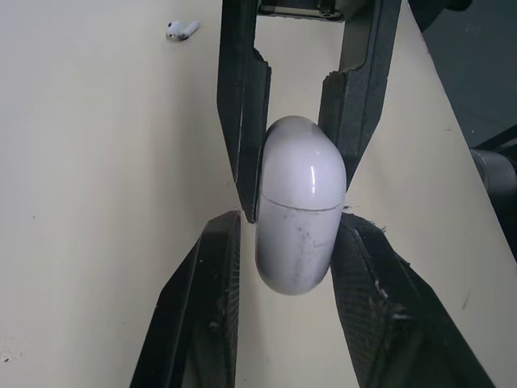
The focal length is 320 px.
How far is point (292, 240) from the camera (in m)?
0.072
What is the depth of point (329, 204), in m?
0.071
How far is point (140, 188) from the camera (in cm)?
20.9
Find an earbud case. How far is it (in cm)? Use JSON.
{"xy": [297, 212], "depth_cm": 7.0}
